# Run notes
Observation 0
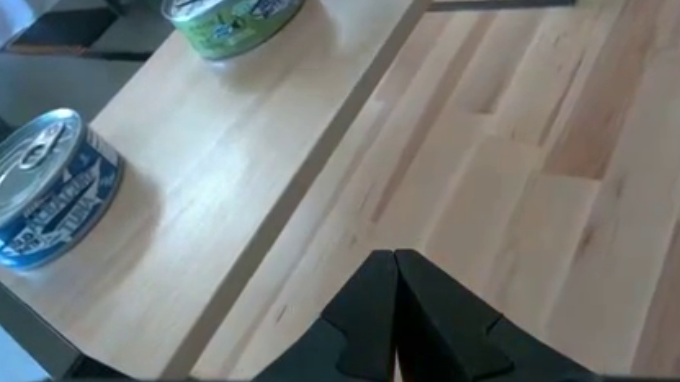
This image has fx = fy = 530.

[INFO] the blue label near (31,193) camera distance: 250 mm
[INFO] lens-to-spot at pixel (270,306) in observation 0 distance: 377 mm
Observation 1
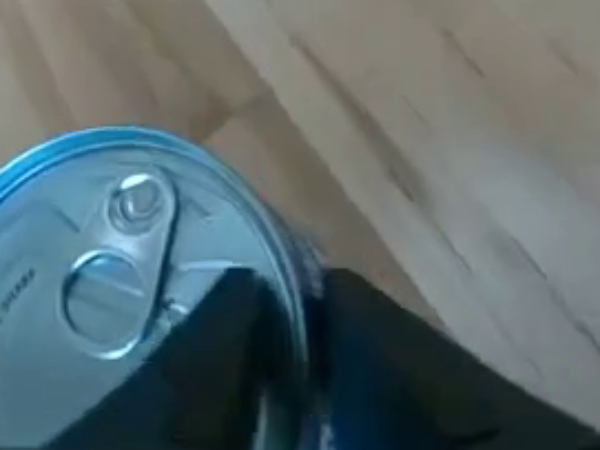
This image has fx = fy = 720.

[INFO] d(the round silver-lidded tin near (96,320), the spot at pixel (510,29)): 82 mm
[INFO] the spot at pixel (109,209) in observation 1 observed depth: 112 mm
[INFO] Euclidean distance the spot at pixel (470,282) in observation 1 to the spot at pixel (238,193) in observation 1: 38 mm
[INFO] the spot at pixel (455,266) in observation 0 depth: 329 mm
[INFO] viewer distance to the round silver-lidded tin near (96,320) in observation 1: 110 mm
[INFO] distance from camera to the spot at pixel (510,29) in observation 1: 121 mm
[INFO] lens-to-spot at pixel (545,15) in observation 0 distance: 433 mm
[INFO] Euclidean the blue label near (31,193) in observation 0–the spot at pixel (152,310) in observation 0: 94 mm
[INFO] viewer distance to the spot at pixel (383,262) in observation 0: 99 mm
